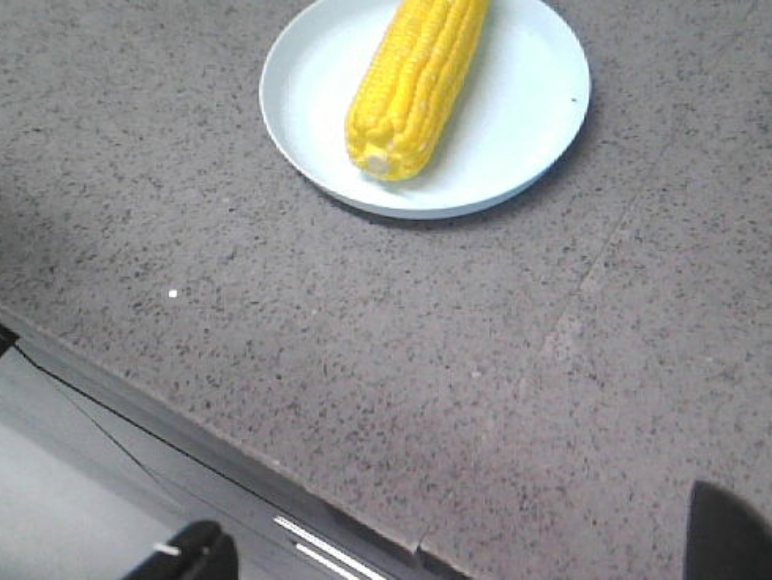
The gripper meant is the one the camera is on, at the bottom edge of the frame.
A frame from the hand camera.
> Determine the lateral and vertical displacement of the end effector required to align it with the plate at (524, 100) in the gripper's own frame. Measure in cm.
3.7 cm to the right, 5.3 cm up
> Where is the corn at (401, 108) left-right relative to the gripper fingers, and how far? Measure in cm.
3.0 cm to the left
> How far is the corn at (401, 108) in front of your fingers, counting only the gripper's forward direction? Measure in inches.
12.2 in
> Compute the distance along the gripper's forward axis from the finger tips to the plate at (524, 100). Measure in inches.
14.9 in
